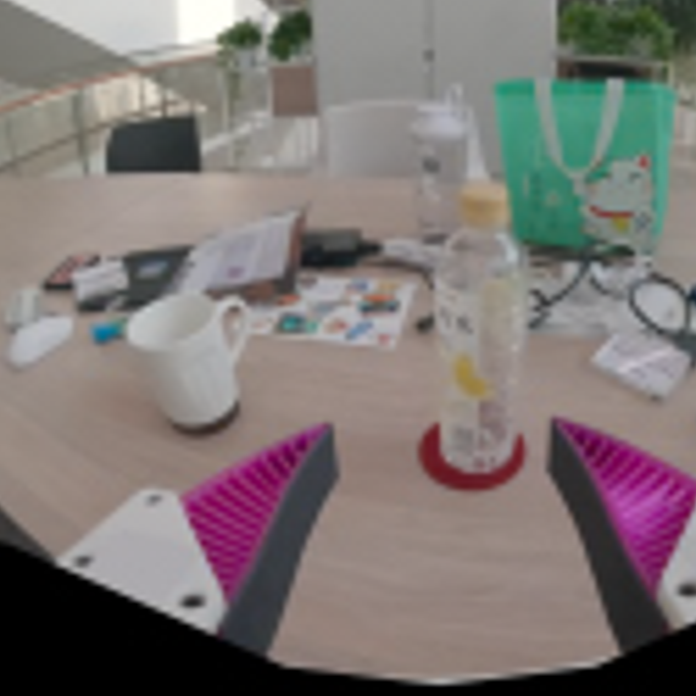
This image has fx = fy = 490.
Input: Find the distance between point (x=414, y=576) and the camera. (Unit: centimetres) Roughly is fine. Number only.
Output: 31
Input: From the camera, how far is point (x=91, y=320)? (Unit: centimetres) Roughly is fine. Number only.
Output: 65
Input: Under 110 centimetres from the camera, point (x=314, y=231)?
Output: Yes
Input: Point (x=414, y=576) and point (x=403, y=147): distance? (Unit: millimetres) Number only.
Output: 1040
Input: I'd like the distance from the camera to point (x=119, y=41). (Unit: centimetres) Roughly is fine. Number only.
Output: 351
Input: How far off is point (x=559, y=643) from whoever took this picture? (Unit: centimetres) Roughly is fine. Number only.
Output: 24
